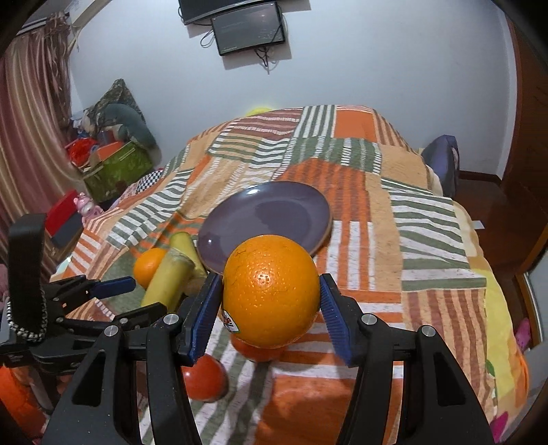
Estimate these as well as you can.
Would carrying the orange at pixel (271, 295) to the purple plate at pixel (294, 211) move it farther from the camera or closer to the camera?
Farther.
On the screen, which way vertically is the purple plate at pixel (294, 211) from the orange at pixel (271, 295)? Up or down?
Up.
Considering the gripper fingers open to 9.5 centimetres, is the orange at pixel (271, 295) narrow enough to fit between them? Answer yes or no.
Yes.
